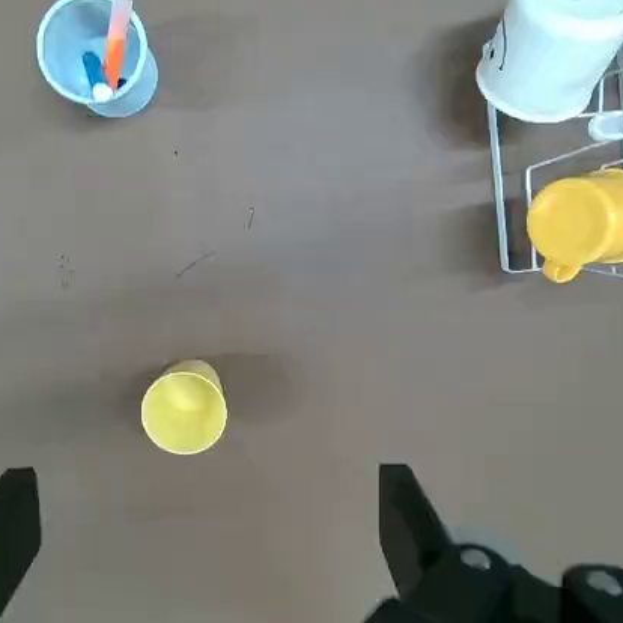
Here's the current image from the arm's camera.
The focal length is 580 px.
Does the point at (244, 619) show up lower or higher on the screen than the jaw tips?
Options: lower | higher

lower

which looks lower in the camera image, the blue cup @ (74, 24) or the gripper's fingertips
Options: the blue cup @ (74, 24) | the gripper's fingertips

the gripper's fingertips

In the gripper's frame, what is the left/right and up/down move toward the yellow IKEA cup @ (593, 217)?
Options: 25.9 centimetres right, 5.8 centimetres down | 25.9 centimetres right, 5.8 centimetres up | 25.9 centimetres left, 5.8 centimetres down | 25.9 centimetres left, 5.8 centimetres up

25.9 centimetres right, 5.8 centimetres up

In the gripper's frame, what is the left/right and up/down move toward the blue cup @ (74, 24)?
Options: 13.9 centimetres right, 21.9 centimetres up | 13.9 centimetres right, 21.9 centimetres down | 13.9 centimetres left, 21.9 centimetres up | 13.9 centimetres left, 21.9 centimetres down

13.9 centimetres left, 21.9 centimetres up

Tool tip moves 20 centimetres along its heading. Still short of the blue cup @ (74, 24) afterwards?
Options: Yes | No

Yes

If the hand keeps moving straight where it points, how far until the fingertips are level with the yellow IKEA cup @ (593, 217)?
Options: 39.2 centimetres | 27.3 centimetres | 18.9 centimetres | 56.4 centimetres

27.3 centimetres

